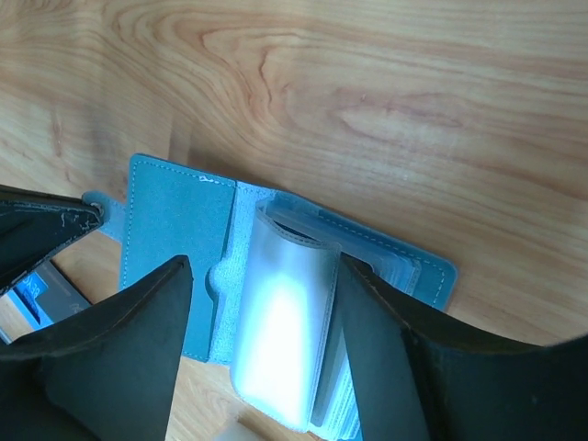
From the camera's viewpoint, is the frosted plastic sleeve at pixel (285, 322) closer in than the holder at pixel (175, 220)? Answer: Yes.
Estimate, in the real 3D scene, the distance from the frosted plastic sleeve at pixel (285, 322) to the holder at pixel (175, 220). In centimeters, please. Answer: 7.4 cm.
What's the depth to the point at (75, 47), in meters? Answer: 0.253 m.
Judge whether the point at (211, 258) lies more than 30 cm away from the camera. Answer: No.
